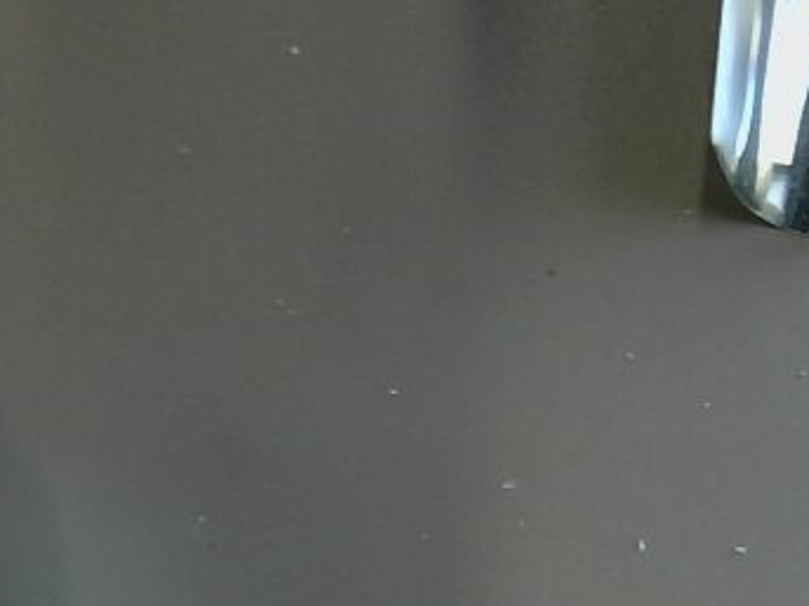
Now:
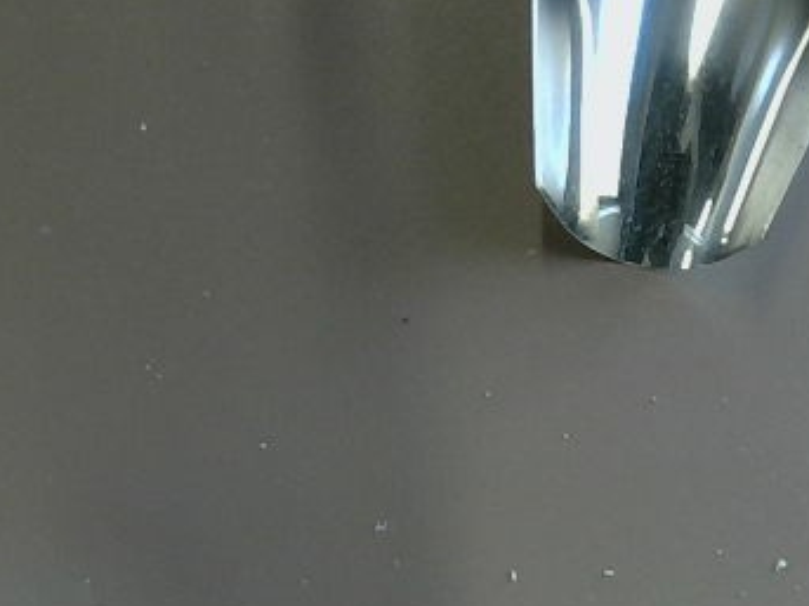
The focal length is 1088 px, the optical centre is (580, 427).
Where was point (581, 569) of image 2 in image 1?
[712, 544]
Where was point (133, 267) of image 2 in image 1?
[273, 196]
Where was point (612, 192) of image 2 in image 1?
[786, 159]
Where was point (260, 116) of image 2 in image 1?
[417, 47]
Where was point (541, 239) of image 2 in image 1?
[699, 199]
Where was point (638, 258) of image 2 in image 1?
[801, 226]
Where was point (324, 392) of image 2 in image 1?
[461, 341]
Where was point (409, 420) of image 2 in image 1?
[547, 377]
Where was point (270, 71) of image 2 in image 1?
[430, 0]
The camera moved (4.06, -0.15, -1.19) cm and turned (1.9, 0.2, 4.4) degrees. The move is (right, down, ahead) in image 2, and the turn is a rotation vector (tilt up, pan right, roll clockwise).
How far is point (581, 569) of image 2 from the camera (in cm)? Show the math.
Match in image 1: (712, 544)
Lens distortion: small
With the camera's turn undone = (712, 544) rotated by (-1.9, -0.2, -4.4) degrees = (719, 570)
Shift in x = 719 - 581 = 138 px
Pixels from centre = 719 - 580 = 139 px
Depth = (focal length · move right - pixels from centre · move ahead) / shift = (1088 · 4.06 - 139 · (-1.19)) / 138 = (4417.28 - (-165.41)) / 138 = 4582.69 / 138 = 33.2 cm
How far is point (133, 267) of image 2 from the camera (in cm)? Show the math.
Match in image 1: (273, 196)
Lens distortion: small
With the camera's turn undone = (273, 196) rotated by (-1.9, -0.2, -4.4) degrees = (255, 257)
Shift in x = 255 - 133 = 122 px
Pixels from centre = 255 - 580 = -325 px
Depth = (focal length · move right - pixels from centre · move ahead) / shift = (1088 · 4.06 - (-325) · (-1.19)) / 122 = (4417.28 - 386.75) / 122 = 4030.53 / 122 = 33.0 cm
